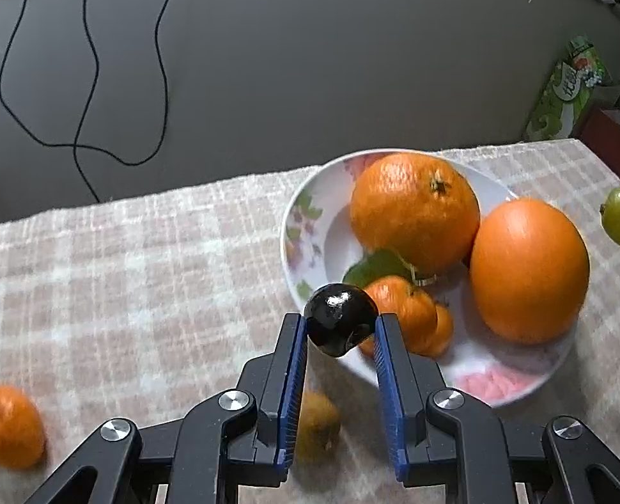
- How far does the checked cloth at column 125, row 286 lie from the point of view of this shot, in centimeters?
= 20.7
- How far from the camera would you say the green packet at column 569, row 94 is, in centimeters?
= 69.4
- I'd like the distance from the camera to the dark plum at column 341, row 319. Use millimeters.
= 122
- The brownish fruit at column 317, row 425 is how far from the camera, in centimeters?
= 15.1
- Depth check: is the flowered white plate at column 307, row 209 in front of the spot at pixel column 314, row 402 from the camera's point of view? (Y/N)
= N
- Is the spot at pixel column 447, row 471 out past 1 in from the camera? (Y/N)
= Y
